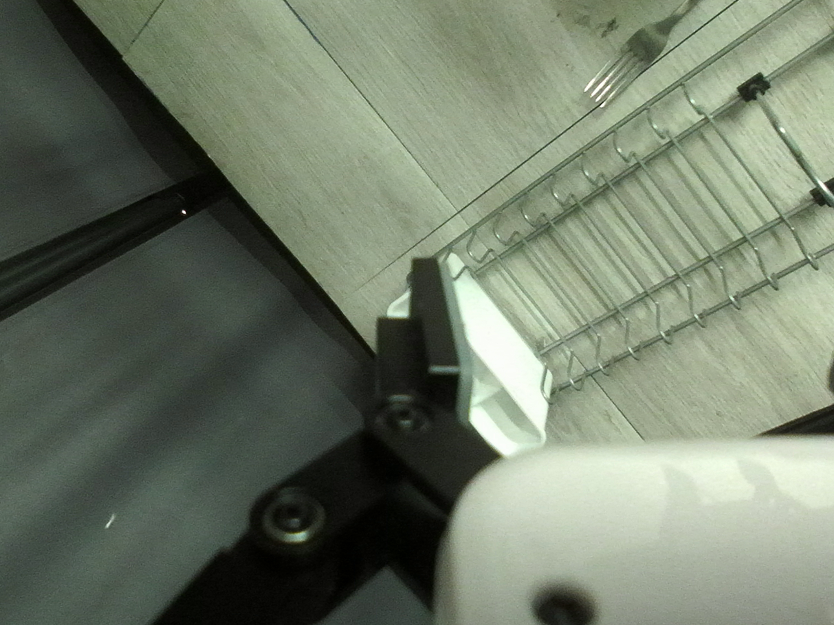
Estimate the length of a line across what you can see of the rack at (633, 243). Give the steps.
Real size ≈ 16.5 cm
Opposite edges: (665, 89), (794, 271)
Size in the image = √((794 − 665)² + (271 − 89)²) = 223 px
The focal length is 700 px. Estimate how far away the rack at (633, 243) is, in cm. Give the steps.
Depth = focal length × real size ÷ size in the image = 700 × 16.5 ÷ 223 = 51.8 cm
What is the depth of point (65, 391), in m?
0.506
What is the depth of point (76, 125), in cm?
66.9
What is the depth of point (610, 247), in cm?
55.8
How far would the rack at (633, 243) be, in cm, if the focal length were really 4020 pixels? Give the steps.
Depth = focal length × real size ÷ size in the image = 4020 × 16.5 ÷ 223 = 297.4 cm
